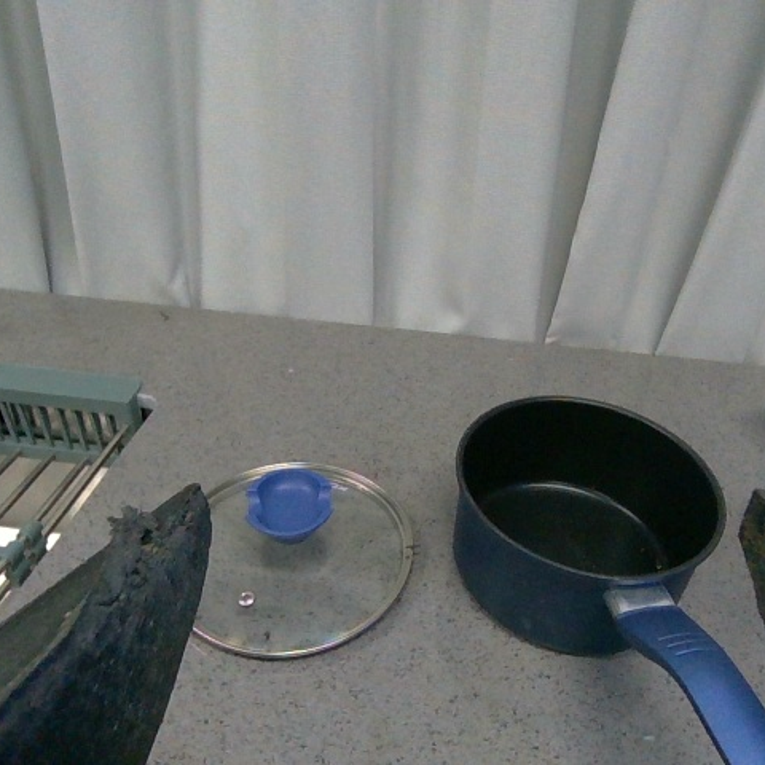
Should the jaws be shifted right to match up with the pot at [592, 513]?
yes
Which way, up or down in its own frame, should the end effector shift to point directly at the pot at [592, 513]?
down
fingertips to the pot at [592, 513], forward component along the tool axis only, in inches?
11.8
